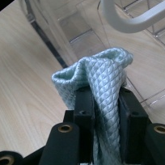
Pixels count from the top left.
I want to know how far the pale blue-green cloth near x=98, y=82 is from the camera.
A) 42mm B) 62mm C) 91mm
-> C
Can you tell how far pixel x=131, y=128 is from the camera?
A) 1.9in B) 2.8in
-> B
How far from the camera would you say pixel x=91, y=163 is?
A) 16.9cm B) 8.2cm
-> B
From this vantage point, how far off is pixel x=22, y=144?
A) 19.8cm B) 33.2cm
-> A
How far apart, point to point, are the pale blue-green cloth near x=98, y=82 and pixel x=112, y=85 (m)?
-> 0.008m
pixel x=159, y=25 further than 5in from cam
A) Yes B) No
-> A
